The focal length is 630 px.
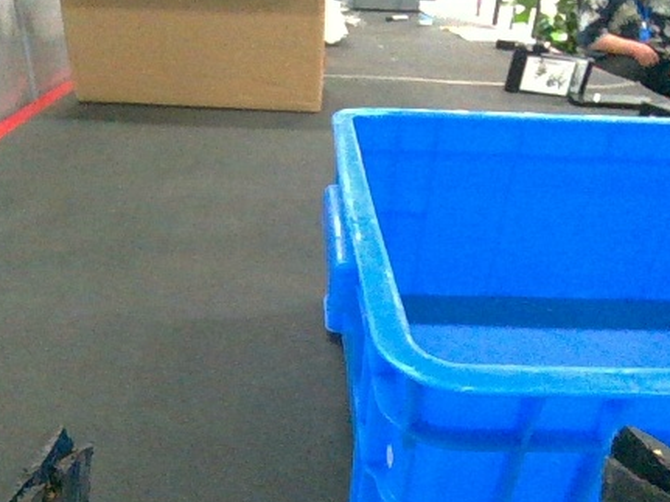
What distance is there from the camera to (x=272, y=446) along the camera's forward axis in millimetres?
390

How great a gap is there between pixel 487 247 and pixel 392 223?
8.5 centimetres

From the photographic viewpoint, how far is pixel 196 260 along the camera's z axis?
24.74 inches

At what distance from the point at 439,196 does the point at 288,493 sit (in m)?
0.267

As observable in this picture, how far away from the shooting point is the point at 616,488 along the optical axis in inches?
3.86

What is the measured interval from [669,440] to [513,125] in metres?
0.315

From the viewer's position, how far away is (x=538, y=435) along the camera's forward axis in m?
0.218

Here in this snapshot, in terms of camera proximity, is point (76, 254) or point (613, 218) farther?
point (76, 254)

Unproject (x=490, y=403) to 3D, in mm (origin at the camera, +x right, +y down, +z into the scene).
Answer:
(52, 52, 213)

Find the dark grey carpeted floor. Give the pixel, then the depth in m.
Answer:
(137, 314), 0.526 m

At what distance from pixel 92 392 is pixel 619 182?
43.3 cm

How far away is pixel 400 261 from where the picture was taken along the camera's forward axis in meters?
0.537

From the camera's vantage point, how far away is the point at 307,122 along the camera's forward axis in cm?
112.5

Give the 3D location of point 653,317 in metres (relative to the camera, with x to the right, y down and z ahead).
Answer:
(0.269, 0.058, 0.548)

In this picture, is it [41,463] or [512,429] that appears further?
[512,429]

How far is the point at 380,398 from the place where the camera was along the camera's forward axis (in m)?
0.236

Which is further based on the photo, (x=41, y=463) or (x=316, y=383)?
(x=316, y=383)

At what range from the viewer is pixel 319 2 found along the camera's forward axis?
1091 mm
